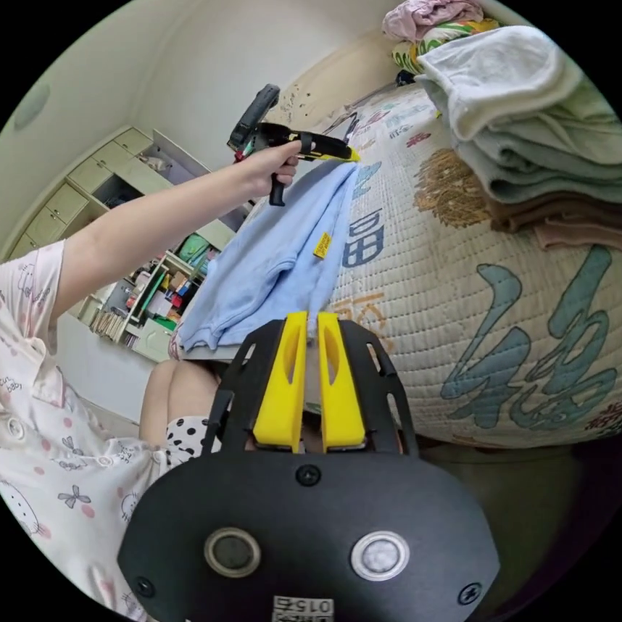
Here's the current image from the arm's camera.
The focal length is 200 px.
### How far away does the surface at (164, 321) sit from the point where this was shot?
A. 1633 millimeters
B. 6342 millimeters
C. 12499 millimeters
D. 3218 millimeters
D

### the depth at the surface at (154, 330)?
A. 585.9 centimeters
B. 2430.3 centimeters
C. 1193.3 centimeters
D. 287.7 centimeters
D

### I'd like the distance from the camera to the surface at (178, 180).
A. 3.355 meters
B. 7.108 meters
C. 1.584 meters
A

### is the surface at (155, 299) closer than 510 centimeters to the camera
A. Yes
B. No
A

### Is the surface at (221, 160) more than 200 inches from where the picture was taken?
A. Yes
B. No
B

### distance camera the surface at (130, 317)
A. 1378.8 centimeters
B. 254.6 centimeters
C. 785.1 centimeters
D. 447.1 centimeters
B

